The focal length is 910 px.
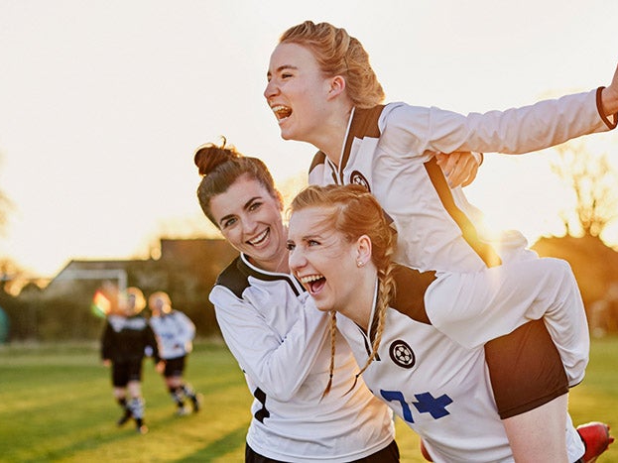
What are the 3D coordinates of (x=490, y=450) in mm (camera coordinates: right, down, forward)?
(653, 789, 3260)

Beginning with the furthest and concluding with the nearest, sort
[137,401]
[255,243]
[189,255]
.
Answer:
[189,255]
[137,401]
[255,243]

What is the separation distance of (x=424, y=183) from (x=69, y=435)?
9.69m

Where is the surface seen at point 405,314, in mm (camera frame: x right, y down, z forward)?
(327, 283, 3081)

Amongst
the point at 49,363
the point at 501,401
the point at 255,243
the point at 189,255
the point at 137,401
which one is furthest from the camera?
the point at 189,255

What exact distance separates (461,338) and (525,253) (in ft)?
1.67

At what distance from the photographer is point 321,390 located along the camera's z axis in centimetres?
380

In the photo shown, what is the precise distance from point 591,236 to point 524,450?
134 feet

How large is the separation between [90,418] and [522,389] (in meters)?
11.8

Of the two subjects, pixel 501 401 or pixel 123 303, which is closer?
pixel 501 401

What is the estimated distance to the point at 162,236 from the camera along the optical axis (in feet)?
144

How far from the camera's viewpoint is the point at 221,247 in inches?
1593

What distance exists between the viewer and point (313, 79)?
3.56 meters

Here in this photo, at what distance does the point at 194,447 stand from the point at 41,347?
26.0 metres

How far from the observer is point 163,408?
15.3 meters

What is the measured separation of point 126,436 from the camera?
39.1 ft

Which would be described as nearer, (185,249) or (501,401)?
(501,401)

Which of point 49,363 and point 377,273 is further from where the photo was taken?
point 49,363

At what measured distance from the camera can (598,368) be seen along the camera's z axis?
22856mm

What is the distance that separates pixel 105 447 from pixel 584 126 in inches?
358

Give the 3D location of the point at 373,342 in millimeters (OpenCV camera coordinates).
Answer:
(227, 392, 3200)

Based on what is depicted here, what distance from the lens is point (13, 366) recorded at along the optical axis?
2805 cm

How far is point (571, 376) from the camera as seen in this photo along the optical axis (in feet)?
10.6
